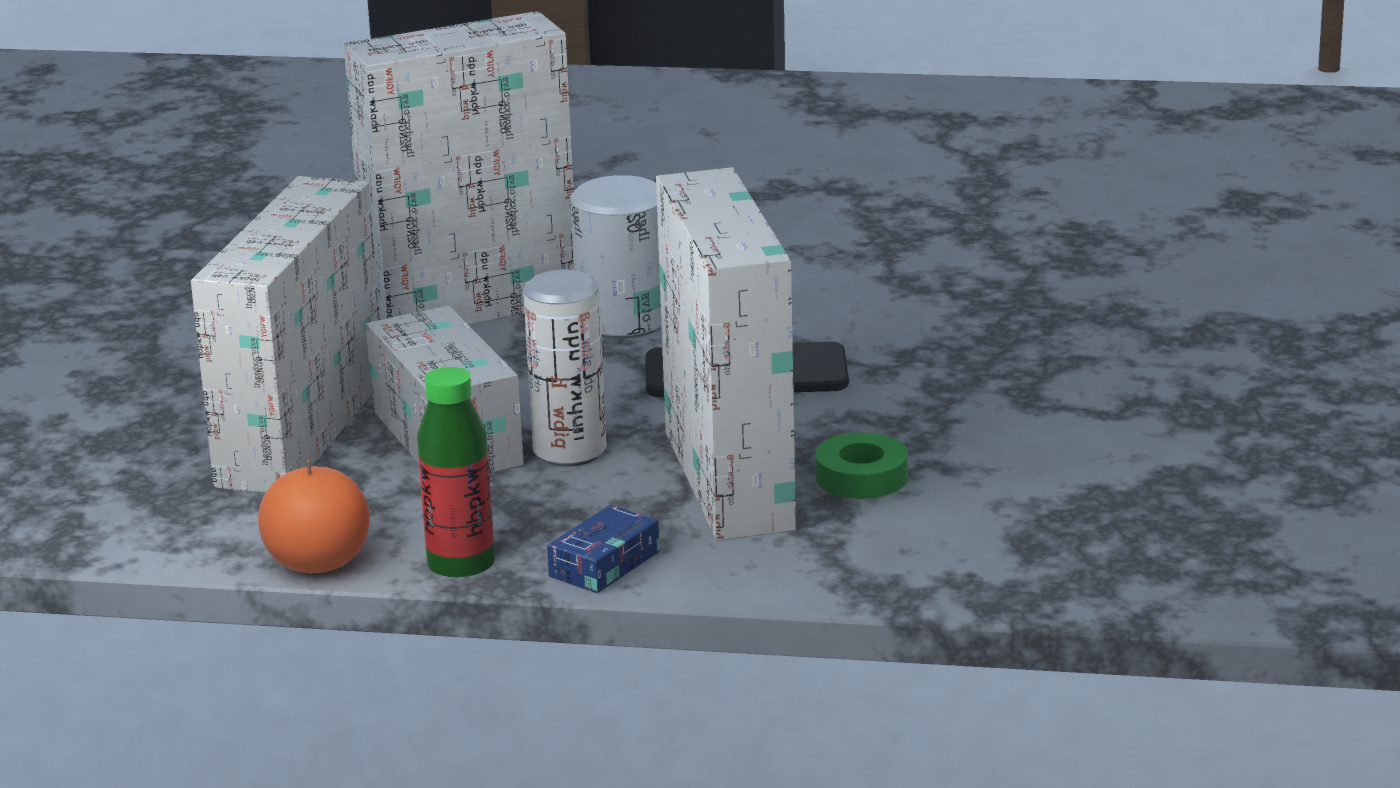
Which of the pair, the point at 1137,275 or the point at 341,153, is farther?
the point at 341,153

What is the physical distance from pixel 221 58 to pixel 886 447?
3.566 ft

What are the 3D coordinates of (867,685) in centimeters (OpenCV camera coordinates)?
(19.5, 33.9, 357.4)

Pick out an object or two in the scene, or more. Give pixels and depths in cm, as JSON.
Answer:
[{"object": "can", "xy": [619, 251], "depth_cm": 235.5}, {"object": "bottle", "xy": [454, 477], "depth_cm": 202.6}]

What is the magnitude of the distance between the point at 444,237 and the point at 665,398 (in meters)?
0.27

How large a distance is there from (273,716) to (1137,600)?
68.76 inches

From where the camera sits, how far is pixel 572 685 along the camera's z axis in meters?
3.59

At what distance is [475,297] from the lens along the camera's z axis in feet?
7.92

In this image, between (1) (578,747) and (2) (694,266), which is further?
(1) (578,747)

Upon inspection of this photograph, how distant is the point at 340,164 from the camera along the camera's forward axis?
2740 mm

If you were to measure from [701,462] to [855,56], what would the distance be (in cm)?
345.8

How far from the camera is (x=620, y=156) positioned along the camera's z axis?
8.980ft

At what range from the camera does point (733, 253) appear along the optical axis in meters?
2.03

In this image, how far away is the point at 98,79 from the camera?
2957 mm

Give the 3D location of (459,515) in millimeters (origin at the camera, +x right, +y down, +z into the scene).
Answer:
(-159, 81, 2039)

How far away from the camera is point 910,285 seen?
246.7 centimetres

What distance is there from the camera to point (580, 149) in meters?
2.75

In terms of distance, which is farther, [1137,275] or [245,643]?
[245,643]
